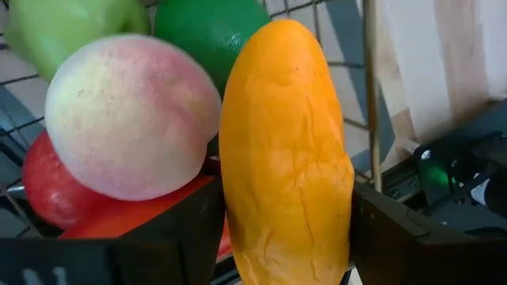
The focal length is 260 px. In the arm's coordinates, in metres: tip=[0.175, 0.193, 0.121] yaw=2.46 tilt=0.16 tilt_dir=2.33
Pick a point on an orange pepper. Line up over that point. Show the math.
Orange pepper: pixel (285, 158)
Spot straight below the gripper: (281, 188)
Offset right in the picture ≈ -0.006 m
Offset up in the picture ≈ 0.025 m
Picture right, in the arm's axes = (cos(yaw), sin(yaw)) = (cos(2.46), sin(2.46)) = (-0.777, 0.630)
Picture up, in the arm's axes = (-sin(yaw), cos(yaw)) = (-0.630, -0.777)
Move = offset right * picture right + offset up * picture up = -0.006 * (-0.777, 0.630) + 0.025 * (-0.630, -0.777) = (-0.011, -0.023) m
New position = tip + move = (0.175, 0.193) + (-0.011, -0.023) = (0.164, 0.170) m
Length of the move = sqrt((-0.011)^2 + (-0.023)^2) = 0.025 m
Already lined up (within 0.02 m)? 0.025 >= 0.02, so no
